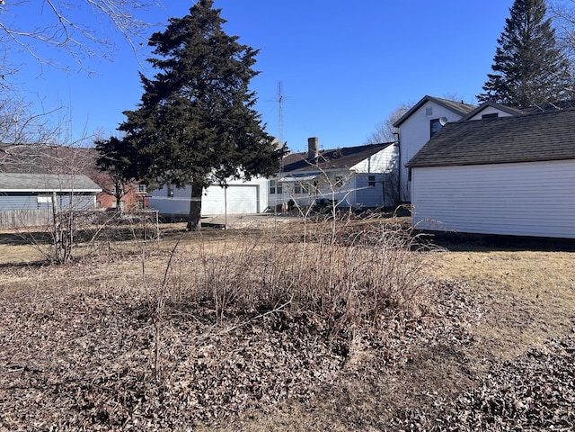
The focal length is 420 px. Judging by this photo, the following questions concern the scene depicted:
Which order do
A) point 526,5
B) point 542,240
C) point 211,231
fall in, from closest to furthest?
point 542,240 < point 211,231 < point 526,5

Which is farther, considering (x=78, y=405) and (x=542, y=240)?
(x=542, y=240)

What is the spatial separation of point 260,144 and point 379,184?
14590mm

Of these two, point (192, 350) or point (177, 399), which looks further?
point (192, 350)

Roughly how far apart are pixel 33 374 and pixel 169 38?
17.1 m

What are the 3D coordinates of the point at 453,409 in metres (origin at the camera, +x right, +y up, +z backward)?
(1.39, -1.62, -3.52)

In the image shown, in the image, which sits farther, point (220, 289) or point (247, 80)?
point (247, 80)

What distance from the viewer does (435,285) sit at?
7598 millimetres

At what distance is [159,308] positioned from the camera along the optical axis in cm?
425

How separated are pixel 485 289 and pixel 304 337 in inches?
175

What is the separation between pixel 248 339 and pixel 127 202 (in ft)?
119

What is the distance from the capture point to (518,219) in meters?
13.8

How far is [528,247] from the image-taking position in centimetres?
1345

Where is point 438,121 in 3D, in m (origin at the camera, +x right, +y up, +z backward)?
(9.60, 5.95, -26.58)

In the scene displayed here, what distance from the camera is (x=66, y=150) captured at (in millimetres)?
6809

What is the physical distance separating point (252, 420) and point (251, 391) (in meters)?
0.47

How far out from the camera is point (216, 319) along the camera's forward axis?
5.36 metres

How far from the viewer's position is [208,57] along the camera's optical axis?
60.4ft

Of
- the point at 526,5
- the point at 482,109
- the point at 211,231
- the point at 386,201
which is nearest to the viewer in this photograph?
the point at 211,231

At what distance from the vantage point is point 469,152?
1517cm

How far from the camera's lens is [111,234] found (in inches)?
457

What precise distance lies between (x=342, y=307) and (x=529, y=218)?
10979mm

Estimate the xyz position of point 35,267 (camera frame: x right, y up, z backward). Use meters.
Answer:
(-6.32, -1.30, -10.52)
